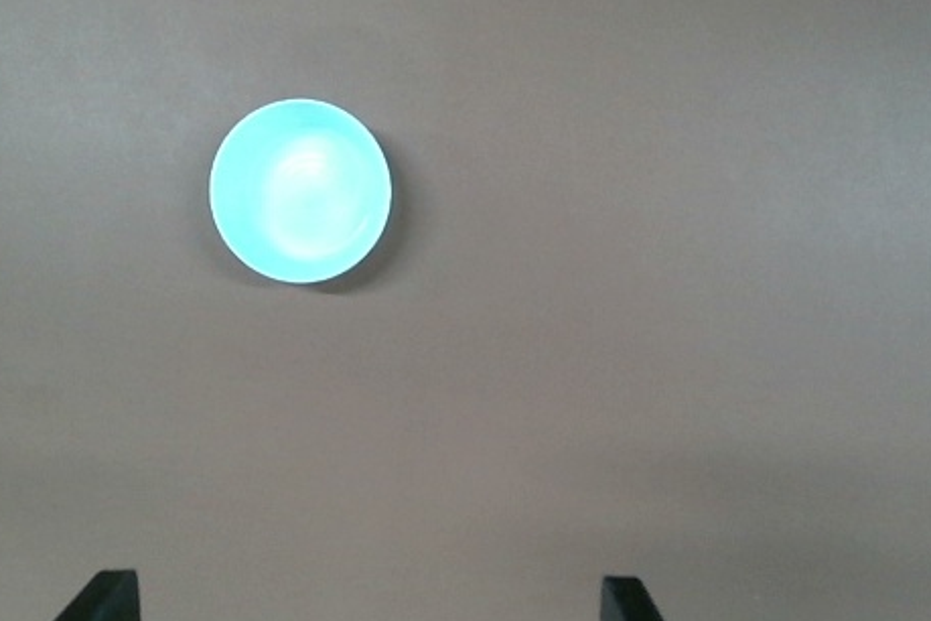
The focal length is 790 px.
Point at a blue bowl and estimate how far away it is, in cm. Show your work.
Location: (299, 187)
Endpoints: (300, 100), (300, 283)
Span in pixels = 283 - 100 = 183 px
True span ≈ 12.2 cm
Distance = focal length × true span / span in pixels = 790 × 12.2 / 183 = 52.7 cm
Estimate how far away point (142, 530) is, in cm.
58.2
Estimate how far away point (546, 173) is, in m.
0.554
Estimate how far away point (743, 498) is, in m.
0.567
